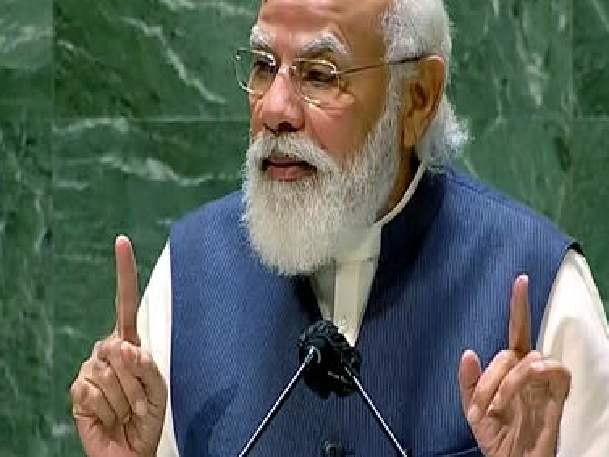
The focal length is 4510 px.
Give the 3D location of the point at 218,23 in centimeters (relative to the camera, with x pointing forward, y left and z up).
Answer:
(989, 19, 45)

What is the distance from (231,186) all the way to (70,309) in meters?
0.46

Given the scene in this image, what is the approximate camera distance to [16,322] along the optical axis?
10.0 meters

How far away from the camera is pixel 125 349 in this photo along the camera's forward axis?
6.72 meters

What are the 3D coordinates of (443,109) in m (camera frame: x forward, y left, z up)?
(7.99, -0.25, 0.21)

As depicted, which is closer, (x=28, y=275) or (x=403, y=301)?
(x=403, y=301)

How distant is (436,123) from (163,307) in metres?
0.58

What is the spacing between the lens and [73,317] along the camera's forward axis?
1001 centimetres

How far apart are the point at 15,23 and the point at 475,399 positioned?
142 inches

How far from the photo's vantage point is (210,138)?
9.95 meters

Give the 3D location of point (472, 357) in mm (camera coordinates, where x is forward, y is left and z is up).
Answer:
(6561, -244, -188)

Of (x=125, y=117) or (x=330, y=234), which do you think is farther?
(x=125, y=117)

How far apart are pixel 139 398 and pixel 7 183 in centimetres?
325

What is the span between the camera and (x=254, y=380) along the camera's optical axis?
7.60 metres

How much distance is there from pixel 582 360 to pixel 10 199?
2846mm

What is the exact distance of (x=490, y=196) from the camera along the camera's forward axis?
316 inches

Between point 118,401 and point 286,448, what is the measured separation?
2.30 ft

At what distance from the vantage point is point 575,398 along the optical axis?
7.36 meters

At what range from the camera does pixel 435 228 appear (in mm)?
7893

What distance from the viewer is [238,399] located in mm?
7555

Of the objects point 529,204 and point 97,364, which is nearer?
point 97,364
